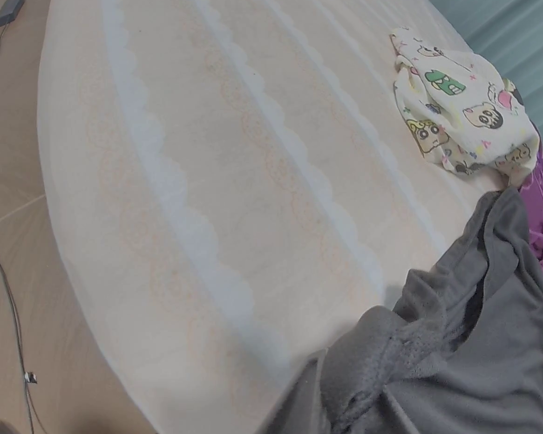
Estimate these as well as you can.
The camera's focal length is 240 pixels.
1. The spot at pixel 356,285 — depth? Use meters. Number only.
0.128
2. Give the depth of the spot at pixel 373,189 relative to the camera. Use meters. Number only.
0.161
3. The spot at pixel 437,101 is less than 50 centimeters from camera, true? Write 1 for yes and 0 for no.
1
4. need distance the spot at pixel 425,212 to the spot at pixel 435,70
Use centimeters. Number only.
19.2
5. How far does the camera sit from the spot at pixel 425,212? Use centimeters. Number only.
17.3
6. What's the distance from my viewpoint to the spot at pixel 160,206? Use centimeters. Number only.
10.9
